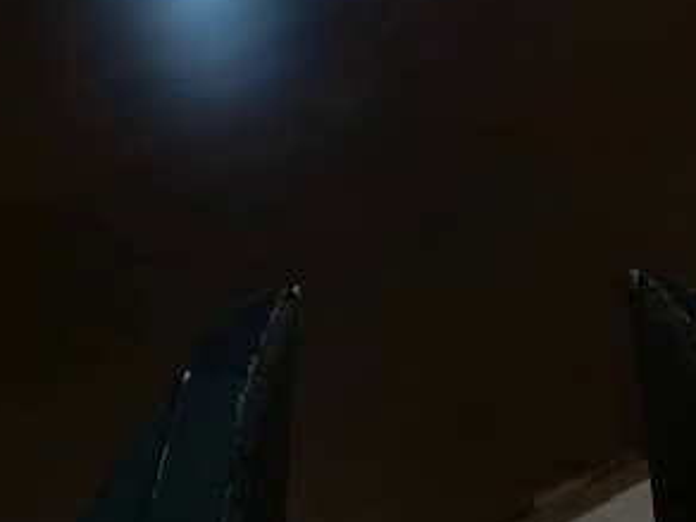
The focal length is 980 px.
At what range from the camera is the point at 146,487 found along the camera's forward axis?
7.7 centimetres

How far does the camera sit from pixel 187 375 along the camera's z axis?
0.087m

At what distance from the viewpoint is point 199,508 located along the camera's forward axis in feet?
0.245

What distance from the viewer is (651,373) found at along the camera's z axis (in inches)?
3.94

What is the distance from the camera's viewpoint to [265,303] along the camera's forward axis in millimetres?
99

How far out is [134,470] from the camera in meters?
0.078

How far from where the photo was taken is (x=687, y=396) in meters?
0.089

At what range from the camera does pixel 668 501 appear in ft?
0.314

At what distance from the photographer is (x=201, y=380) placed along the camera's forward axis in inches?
3.41
